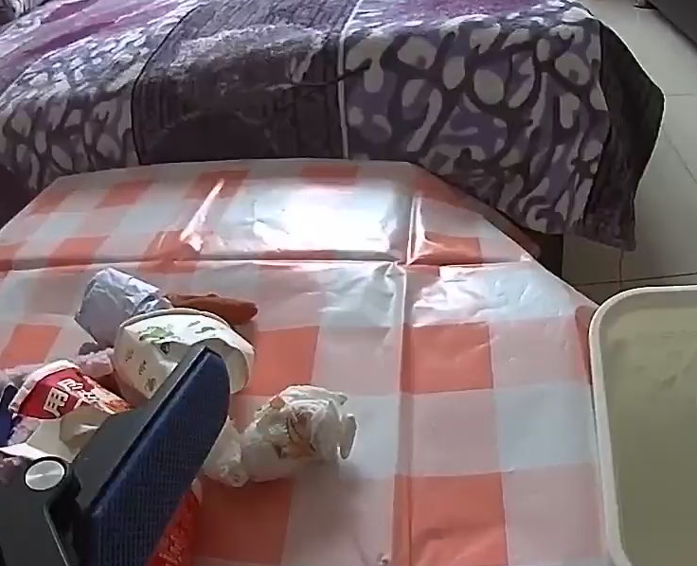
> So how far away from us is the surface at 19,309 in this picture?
Its depth is about 47.0 centimeters.
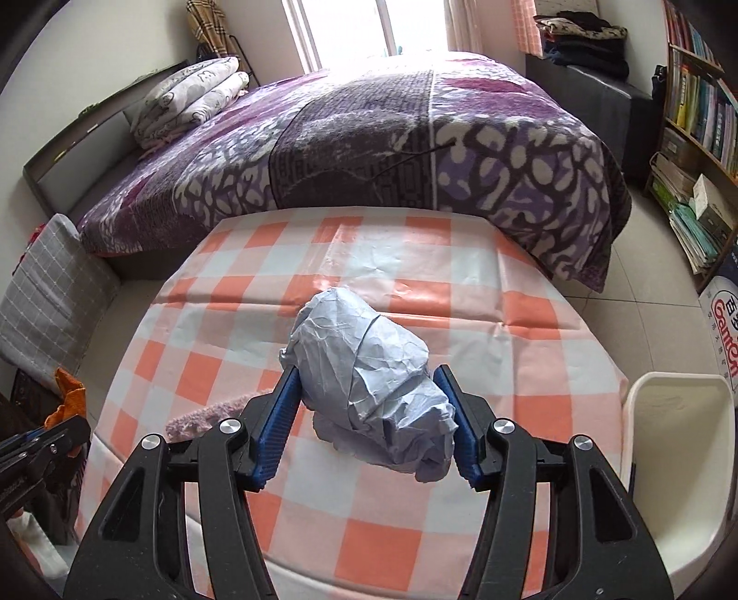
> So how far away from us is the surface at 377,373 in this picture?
Its depth is about 9.5 centimeters.
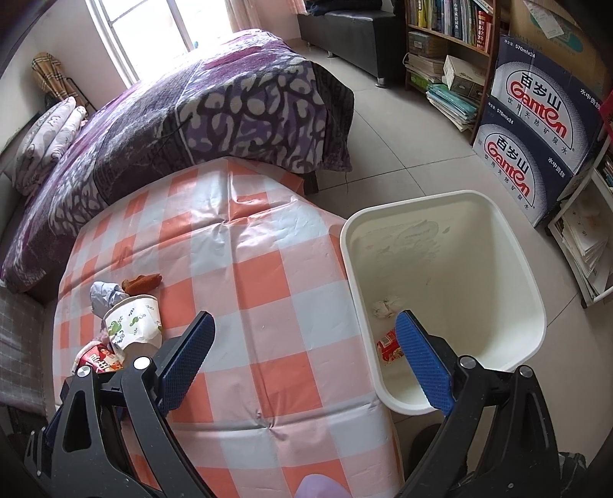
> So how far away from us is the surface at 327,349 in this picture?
Its depth is about 20.0 centimeters.
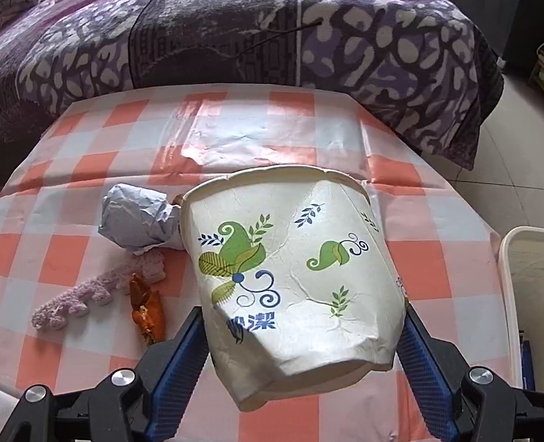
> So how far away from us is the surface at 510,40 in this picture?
Its depth is about 76.9 centimeters.
